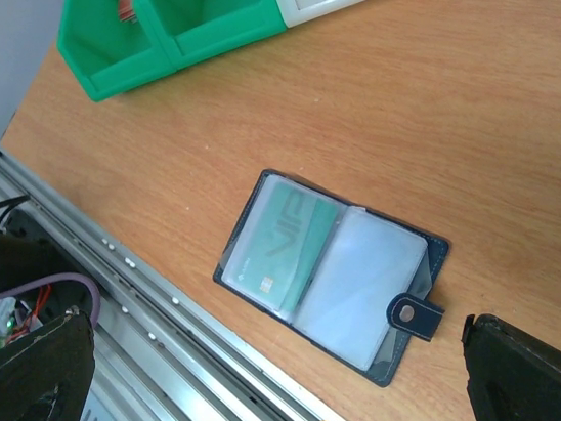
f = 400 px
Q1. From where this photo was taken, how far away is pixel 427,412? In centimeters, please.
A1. 25.1 cm.

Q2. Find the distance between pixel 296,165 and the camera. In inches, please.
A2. 13.1 in.

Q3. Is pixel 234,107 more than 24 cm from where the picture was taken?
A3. Yes.

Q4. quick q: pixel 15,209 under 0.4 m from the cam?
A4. No.

